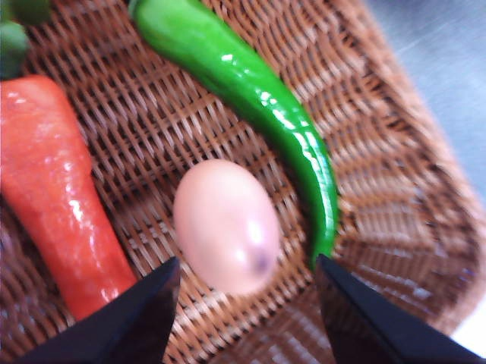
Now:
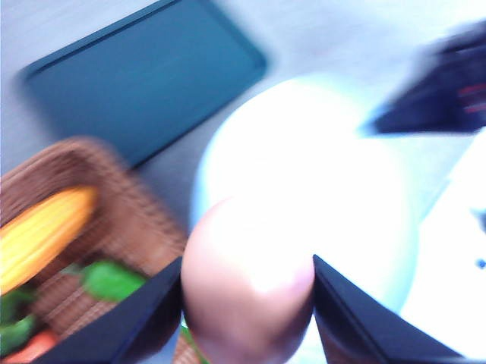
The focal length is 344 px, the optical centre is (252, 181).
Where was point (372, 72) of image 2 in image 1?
out of view
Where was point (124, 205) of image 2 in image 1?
out of view
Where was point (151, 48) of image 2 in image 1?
out of view
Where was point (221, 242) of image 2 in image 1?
moved
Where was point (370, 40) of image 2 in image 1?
out of view
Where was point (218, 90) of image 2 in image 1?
out of view
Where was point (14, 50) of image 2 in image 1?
out of view
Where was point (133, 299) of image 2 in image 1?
on the gripper
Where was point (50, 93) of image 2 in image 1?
out of view
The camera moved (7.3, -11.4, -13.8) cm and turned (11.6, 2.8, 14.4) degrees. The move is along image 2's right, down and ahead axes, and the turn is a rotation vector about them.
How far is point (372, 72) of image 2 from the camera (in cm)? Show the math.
Match in image 1: out of view, so can't triangulate
Estimated depth ≈ 51.0 cm
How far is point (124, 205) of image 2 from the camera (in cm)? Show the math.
Match in image 1: out of view, so can't triangulate
Estimated depth ≈ 31.9 cm
